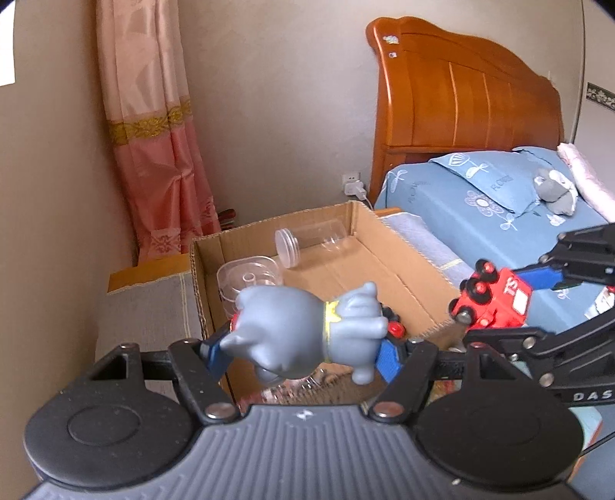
<question>Find the distance between the cardboard box seen at <392, 246> and the camera. Report lengths in inches. Tell me briefly.</question>
<answer>I'd estimate 14.4 inches.</answer>
<question>Next, the distance between the surface at <105, 349> and the grey figurine seen at <308, 327>. Report lengths in inches. Tell me briefly.</question>
<answer>About 12.5 inches, straight-line.</answer>
<question>Report the depth value at the surface at <131, 235>. Report lengths in inches. Tell me briefly.</question>
<answer>The camera is 27.9 inches from the surface at <131, 235>.</answer>
<question>Find the distance between the grey figurine seen at <308, 327> and the camera. Report lengths in inches. Tell me briefly.</question>
<answer>I'd say 4.6 inches.</answer>
